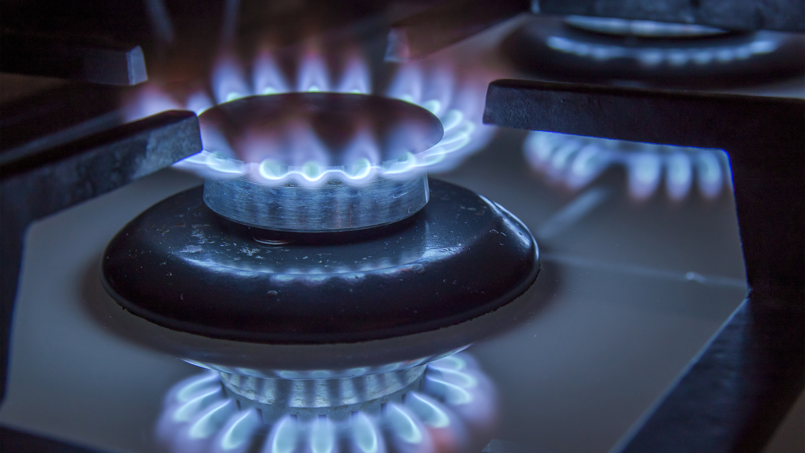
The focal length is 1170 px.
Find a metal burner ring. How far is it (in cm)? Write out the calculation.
Position in the image: (318, 204)
Endpoints: (207, 205), (426, 202)
Size in the image = sqrt((426 - 207)^2 + (205 - 202)^2) = 219 px
True size ≈ 5.6 cm
Distance from the camera = focal length * true size / size in the image = 1170 * 5.6 / 219 = 29.9 cm
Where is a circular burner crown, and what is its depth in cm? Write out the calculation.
Position in the image: (317, 160)
Endpoints: (206, 150), (440, 138)
Size in the image = sqrt((440 - 206)^2 + (150 - 138)^2) = 234 px
True size ≈ 6.0 cm
Distance from the camera = focal length * true size / size in the image = 1170 * 6.0 / 234 = 30.0 cm
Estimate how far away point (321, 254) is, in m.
0.29
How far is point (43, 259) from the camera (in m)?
0.32
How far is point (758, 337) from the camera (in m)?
0.28
